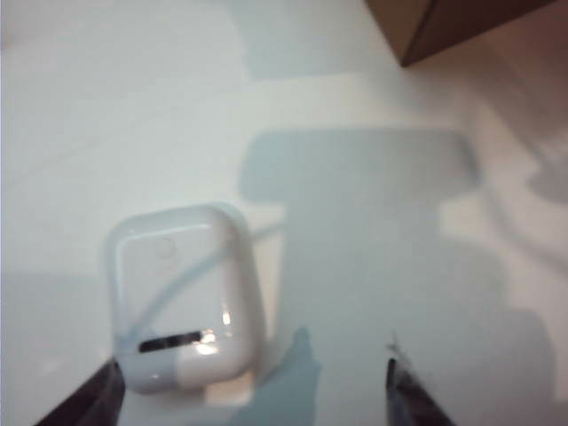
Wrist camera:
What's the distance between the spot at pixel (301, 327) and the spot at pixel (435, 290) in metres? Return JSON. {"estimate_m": 0.049}
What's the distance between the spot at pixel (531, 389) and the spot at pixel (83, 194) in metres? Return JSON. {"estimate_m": 0.172}
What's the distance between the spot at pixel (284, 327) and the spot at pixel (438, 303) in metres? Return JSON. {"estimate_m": 0.055}
